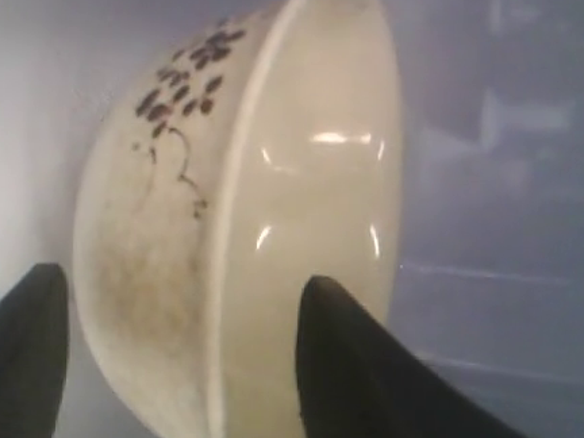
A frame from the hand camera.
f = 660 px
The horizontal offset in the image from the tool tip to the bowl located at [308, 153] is 3.3 centimeters right.
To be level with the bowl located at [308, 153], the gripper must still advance 7.8 centimeters.
